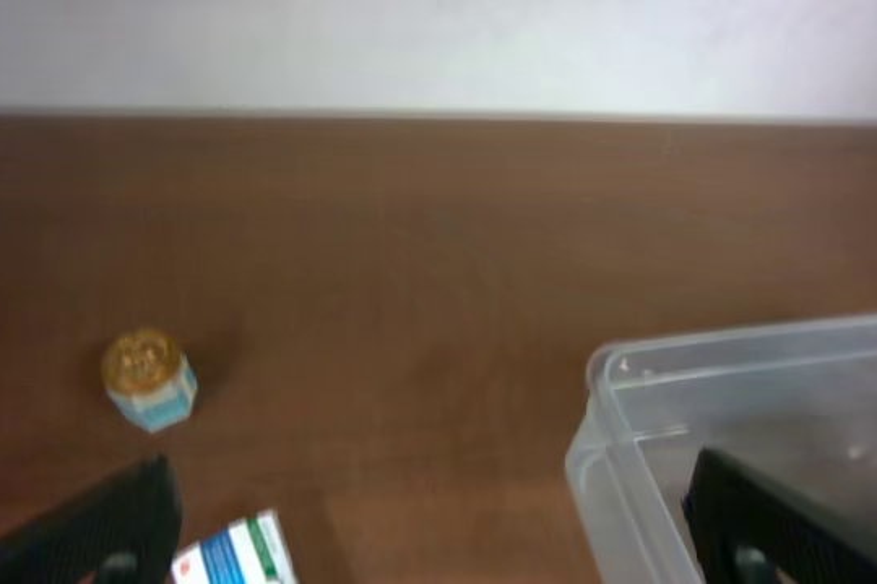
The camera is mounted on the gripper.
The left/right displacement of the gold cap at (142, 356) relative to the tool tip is 16 centimeters to the left.
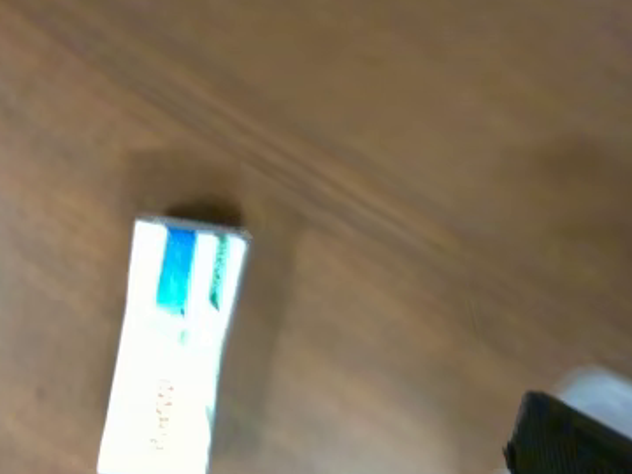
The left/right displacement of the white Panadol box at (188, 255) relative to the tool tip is 2 centimeters to the left.
